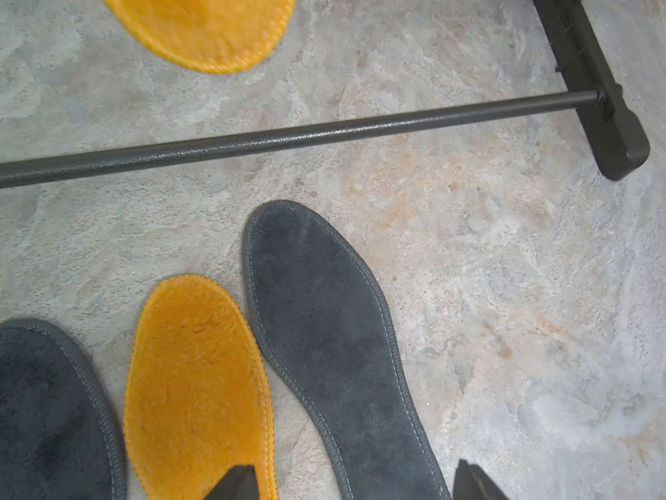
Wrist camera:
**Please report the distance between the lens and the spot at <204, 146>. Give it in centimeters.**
25 centimeters

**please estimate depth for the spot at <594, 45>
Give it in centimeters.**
30 centimeters

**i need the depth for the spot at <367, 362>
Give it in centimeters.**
22 centimeters

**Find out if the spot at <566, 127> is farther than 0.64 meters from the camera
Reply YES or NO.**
NO

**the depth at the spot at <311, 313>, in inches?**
9 inches

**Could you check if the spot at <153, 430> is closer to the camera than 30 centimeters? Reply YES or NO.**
YES

